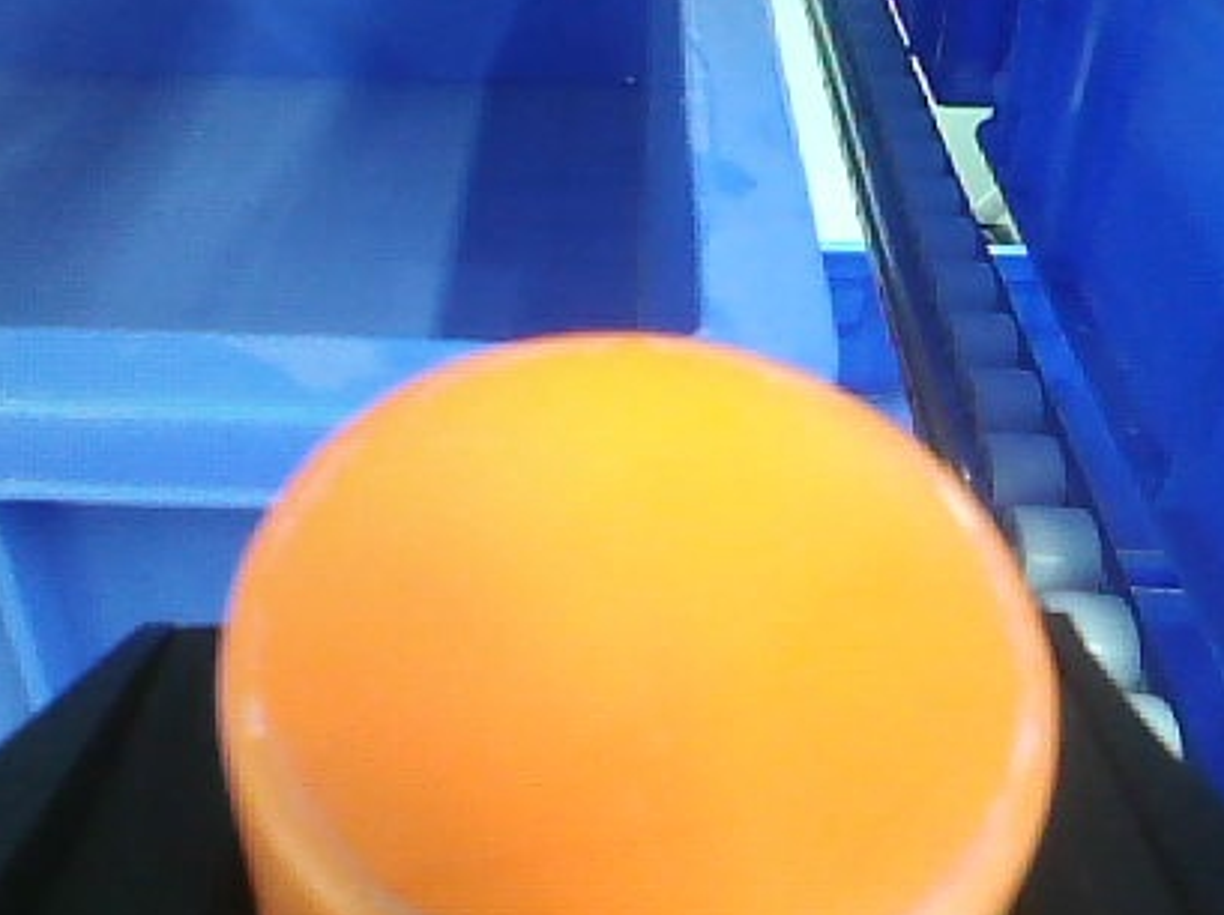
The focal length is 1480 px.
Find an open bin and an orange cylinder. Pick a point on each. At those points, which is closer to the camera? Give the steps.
Open bin: at (196, 94), depth ≈ 60.2 cm
Orange cylinder: at (638, 656), depth ≈ 7.6 cm
Depths: 7.6 < 60.2
Closer to the camera: orange cylinder
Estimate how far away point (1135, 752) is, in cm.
9.0
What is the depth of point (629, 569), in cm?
8.0
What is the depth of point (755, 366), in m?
0.093
